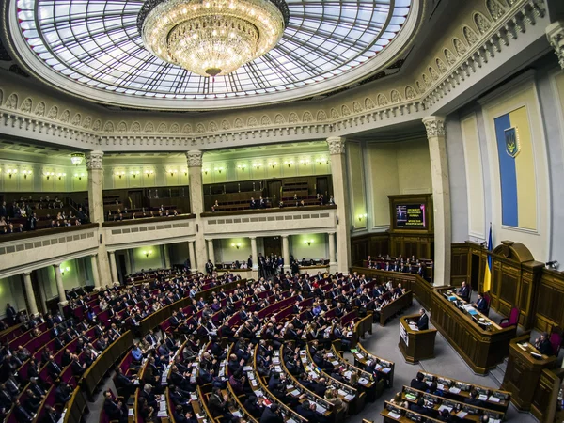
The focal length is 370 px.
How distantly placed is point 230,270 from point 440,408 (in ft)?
51.6

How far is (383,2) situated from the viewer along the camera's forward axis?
1124 centimetres

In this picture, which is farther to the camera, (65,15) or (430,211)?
(430,211)

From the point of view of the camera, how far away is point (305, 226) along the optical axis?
21000 mm

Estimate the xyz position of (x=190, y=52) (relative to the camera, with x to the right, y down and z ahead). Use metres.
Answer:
(-2.57, -4.46, 10.27)

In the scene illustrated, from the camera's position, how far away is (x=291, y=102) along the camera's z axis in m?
20.2

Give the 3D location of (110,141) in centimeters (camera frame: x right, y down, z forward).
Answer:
(-926, -378, 1980)

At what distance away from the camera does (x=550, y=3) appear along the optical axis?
22.5 feet

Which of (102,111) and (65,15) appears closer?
(65,15)

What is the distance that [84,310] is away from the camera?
1444 cm

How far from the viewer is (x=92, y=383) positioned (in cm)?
941

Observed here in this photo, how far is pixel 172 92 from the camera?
1823cm

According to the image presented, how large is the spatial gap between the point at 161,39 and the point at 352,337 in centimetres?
1044

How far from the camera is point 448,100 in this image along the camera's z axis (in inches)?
545

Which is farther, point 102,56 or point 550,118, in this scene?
point 102,56

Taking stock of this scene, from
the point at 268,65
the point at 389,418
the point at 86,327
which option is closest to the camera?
the point at 389,418

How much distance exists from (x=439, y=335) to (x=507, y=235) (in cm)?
421

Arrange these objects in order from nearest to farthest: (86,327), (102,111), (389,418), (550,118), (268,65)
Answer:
(389,418)
(550,118)
(86,327)
(268,65)
(102,111)

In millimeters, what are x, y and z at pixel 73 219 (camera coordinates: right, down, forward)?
(-10334, 397, 18203)

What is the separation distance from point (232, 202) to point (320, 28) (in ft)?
44.9

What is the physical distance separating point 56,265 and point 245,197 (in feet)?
38.0

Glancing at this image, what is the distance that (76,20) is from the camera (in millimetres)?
11445

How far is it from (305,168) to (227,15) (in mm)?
15680
